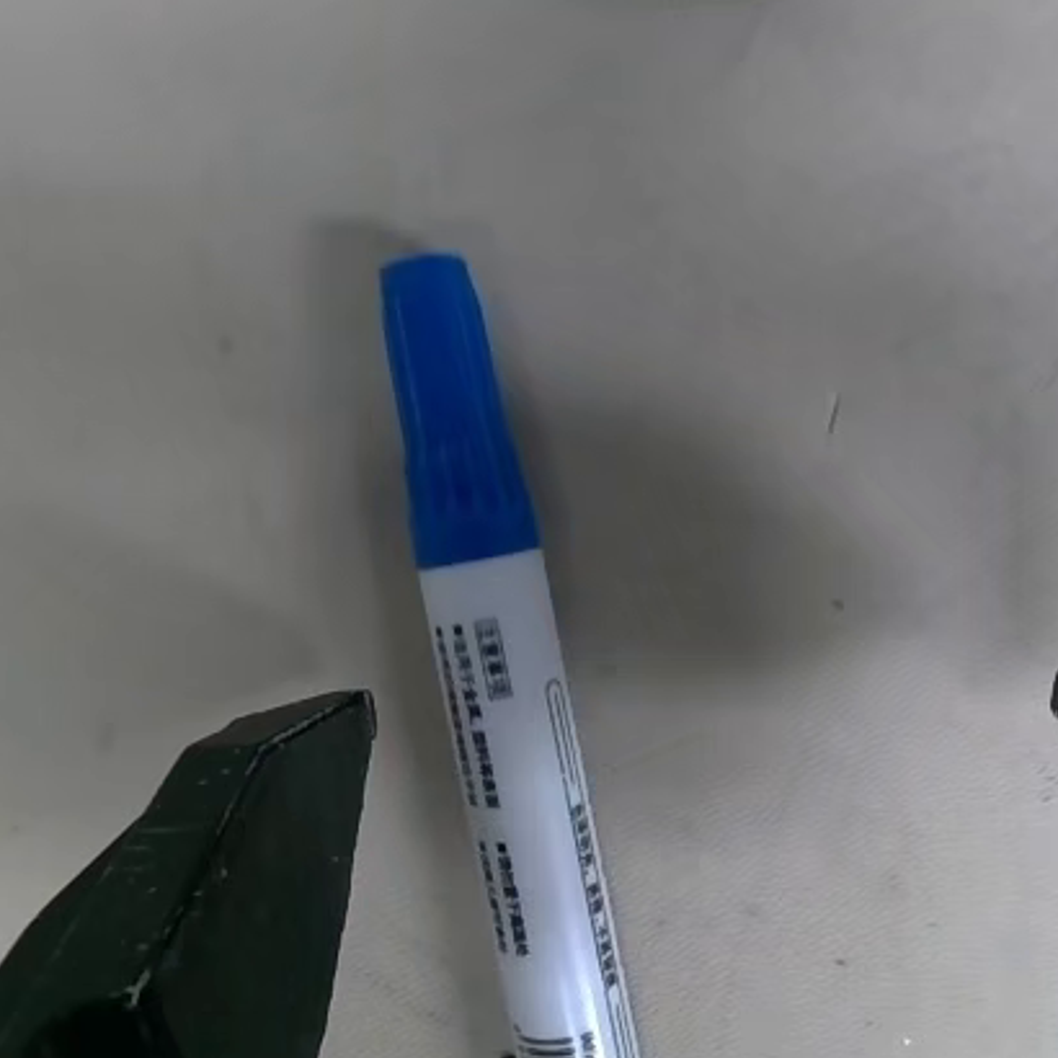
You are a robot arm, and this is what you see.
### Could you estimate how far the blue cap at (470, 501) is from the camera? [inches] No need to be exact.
Estimated at 4 in.

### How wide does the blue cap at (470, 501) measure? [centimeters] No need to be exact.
Looks like 1 cm.

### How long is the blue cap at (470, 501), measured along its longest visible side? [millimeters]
It comes to about 32 mm.

